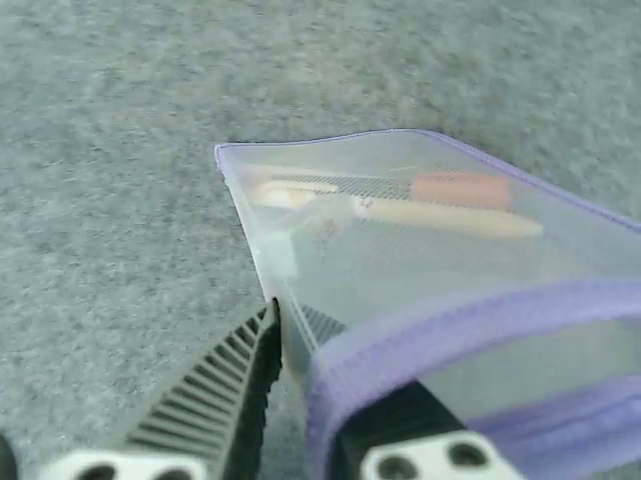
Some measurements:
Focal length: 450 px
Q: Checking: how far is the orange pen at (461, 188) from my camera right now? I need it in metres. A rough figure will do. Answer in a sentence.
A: Measured from the camera, the orange pen at (461, 188) is 0.25 metres away.
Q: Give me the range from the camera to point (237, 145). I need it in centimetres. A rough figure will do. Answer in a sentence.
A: The estimated depth of point (237, 145) from the camera is 27 centimetres.
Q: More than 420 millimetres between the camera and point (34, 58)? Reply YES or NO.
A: NO.
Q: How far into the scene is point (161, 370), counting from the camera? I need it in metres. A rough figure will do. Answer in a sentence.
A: Along the camera's viewing axis, point (161, 370) is 0.26 metres out.
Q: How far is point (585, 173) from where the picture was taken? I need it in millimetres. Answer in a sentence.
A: The z-distance from the camera to point (585, 173) is 297 millimetres.
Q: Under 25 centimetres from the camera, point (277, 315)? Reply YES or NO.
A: YES.
